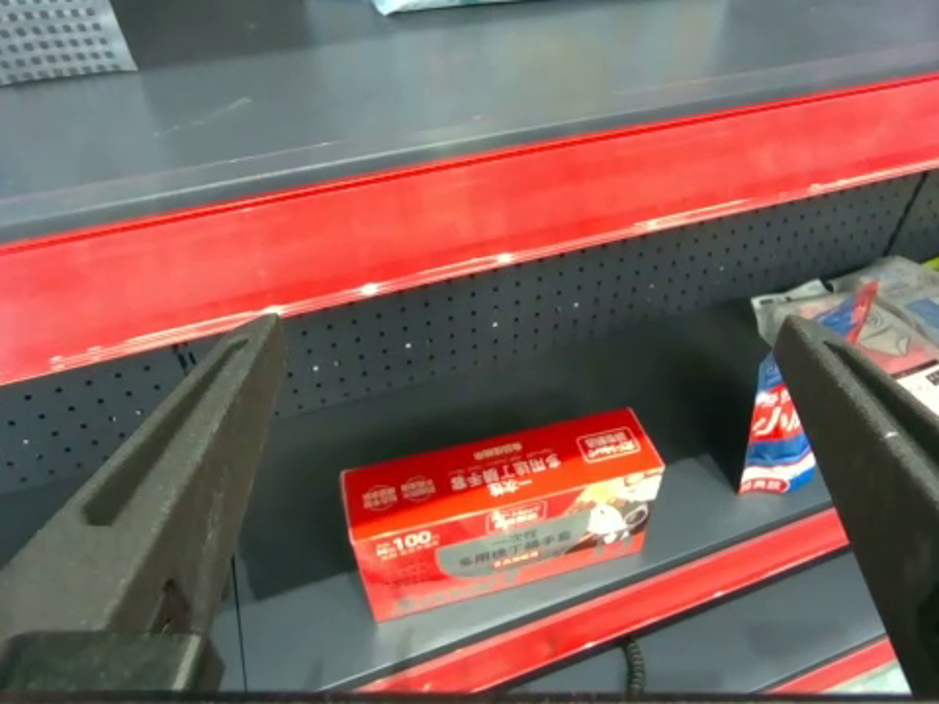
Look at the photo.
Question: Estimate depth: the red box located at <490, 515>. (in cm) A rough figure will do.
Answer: 46 cm

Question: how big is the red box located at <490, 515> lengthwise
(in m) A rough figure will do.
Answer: 0.23 m

